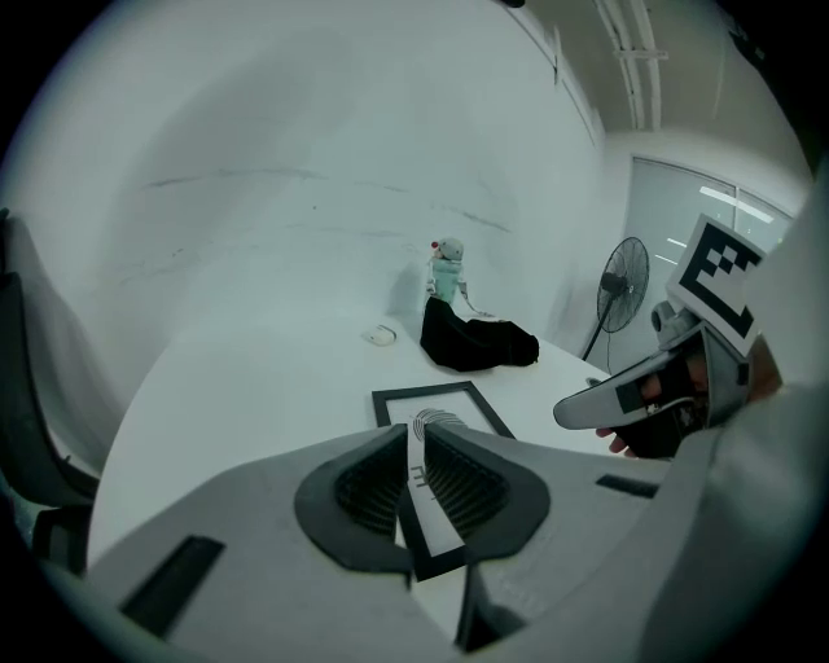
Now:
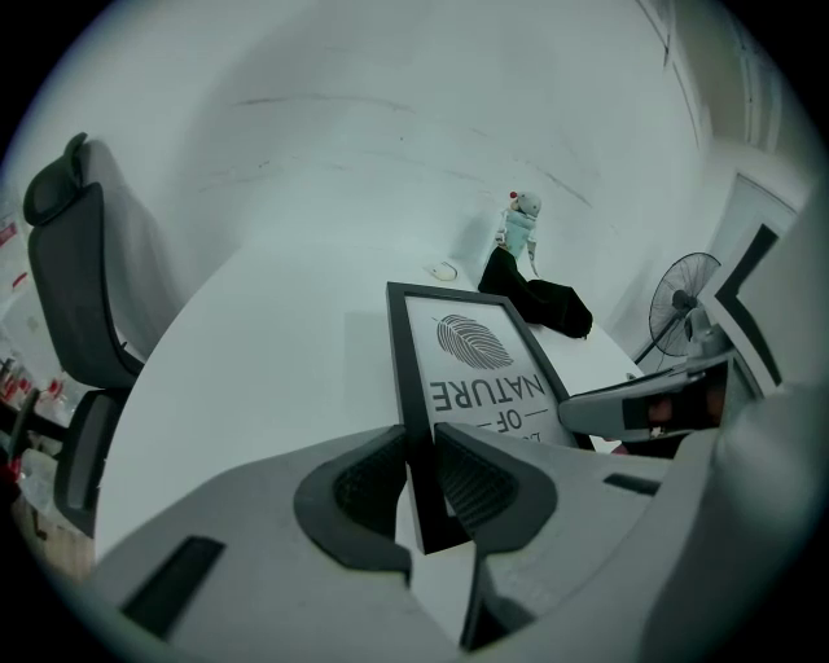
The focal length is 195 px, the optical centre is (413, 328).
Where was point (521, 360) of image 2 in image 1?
hidden
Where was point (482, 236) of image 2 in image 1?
[413, 285]
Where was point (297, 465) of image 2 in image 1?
on the gripper
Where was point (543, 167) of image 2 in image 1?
[458, 209]
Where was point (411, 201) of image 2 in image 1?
[335, 268]
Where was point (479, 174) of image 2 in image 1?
[399, 228]
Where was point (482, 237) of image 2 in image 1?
[413, 287]
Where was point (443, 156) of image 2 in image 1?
[360, 217]
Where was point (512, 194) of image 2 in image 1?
[433, 244]
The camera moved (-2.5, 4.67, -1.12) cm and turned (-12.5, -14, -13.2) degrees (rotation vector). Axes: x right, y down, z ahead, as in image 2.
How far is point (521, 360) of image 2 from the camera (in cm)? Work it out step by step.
Same point in image 1: hidden, so can't triangulate
Estimated depth ≈ 16.0 cm
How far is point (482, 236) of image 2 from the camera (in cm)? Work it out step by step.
Same point in image 1: (413, 285)
Lens distortion: too large to triangulate
Estimated depth ≈ 49.2 cm
